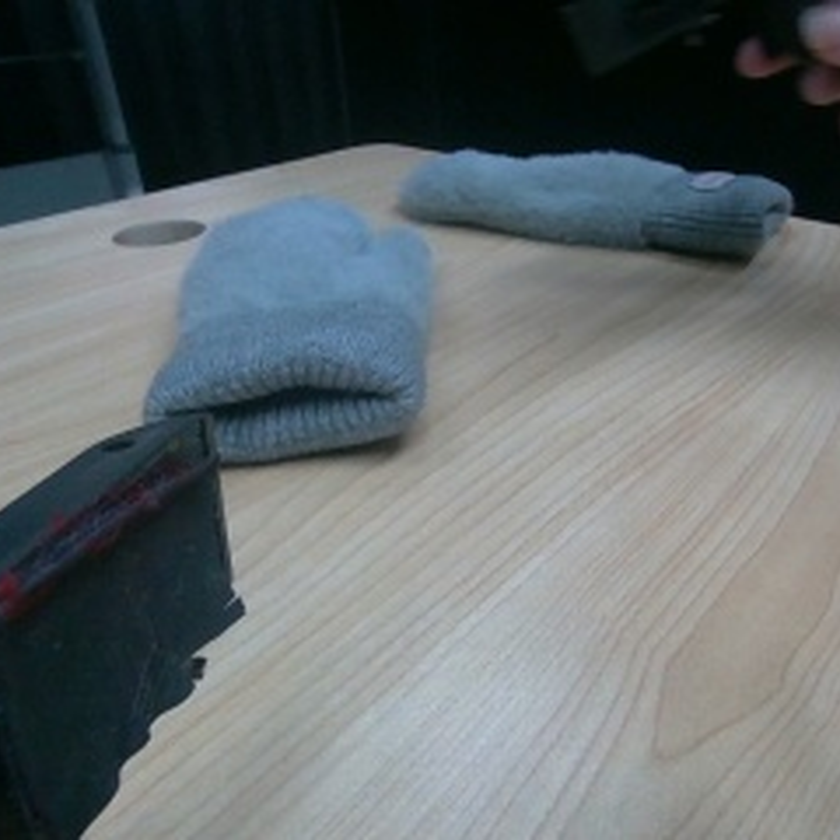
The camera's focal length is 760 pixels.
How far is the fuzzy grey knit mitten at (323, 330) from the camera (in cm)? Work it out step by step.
True size ≈ 8.2 cm
Endpoints: (180, 330), (428, 330)
Size in pixels = 428 − 180 = 248 px
Depth = focal length × true size ÷ size in pixels = 760 × 8.2 ÷ 248 = 25.1 cm
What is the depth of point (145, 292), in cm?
35.3
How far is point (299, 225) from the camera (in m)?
0.336
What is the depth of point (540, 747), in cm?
14.8
